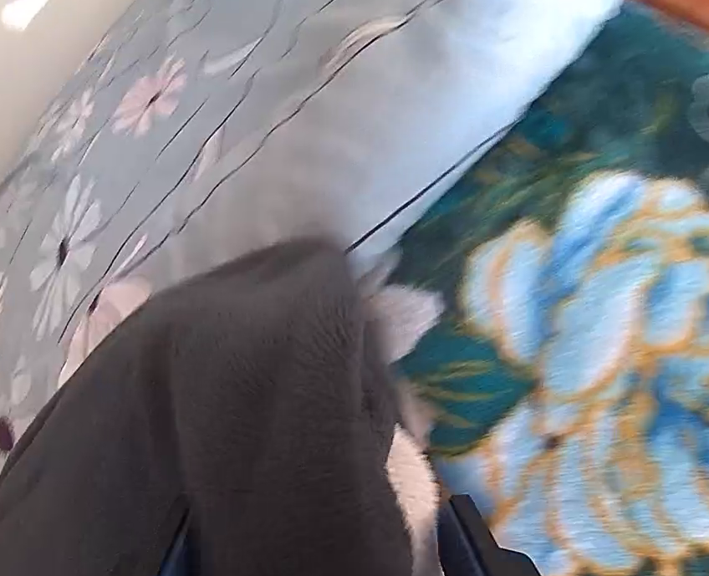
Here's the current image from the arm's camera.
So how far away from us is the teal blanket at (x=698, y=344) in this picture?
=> 198 mm
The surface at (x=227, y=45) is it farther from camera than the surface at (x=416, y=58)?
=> Yes
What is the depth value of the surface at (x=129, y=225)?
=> 478 mm
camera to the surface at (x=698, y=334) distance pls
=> 200 mm
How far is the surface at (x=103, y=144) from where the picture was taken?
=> 616 mm
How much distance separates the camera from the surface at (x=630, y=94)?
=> 273 mm
